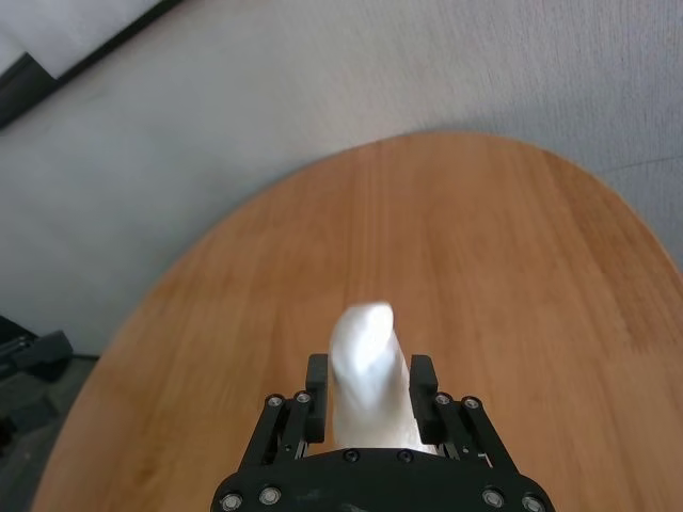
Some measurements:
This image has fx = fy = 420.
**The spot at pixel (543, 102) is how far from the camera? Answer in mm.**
436 mm

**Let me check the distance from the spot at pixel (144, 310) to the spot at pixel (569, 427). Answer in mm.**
508 mm

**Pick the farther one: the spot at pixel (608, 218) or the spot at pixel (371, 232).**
the spot at pixel (371, 232)

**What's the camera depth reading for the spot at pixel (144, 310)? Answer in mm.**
556 mm

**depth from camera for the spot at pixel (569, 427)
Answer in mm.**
225 mm

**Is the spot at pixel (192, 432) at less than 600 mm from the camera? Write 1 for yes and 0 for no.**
1

